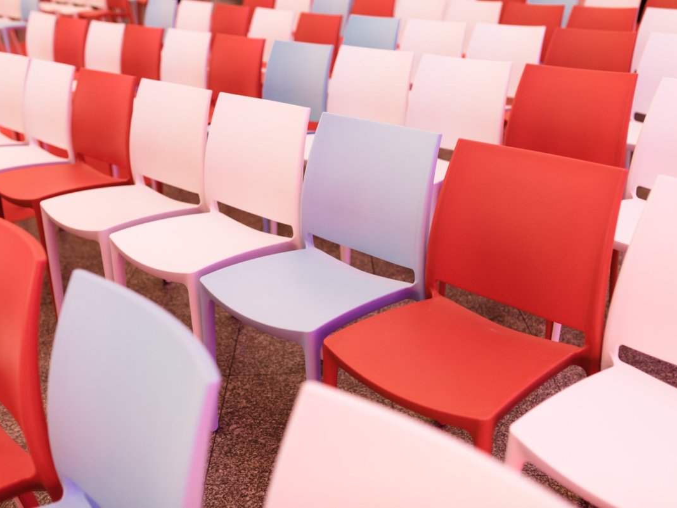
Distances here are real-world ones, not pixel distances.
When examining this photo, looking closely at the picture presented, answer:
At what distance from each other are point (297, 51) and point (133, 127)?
104cm

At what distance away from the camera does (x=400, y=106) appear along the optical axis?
9.29 ft

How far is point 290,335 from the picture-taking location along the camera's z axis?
158 cm

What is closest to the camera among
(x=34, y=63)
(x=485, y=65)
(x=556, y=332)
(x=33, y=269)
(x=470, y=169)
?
(x=33, y=269)

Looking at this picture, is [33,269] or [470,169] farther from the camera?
[470,169]

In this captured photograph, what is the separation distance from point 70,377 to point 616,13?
12.6 feet

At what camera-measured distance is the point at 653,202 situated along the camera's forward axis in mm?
1297

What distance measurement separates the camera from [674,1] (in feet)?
13.3

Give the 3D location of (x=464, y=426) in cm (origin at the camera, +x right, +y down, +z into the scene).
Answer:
(25, 34, 126)

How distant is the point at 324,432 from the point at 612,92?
2026mm

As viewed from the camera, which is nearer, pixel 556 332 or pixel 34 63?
pixel 556 332

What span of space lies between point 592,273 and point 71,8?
308 inches

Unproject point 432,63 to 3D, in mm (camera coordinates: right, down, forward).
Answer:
(401, -811, 2698)

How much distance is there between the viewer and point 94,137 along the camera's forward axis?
2.77 metres

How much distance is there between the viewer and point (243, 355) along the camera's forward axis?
7.57 feet

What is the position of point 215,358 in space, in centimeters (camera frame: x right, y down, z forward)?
(-41, 34, 207)

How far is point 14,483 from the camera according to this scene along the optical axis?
1.11m

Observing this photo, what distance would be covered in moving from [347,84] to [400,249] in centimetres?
145

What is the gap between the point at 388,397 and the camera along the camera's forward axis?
4.42 ft

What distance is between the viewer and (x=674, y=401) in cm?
127

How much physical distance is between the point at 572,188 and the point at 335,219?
2.34 ft

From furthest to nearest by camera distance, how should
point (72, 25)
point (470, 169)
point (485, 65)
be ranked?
point (72, 25) > point (485, 65) > point (470, 169)
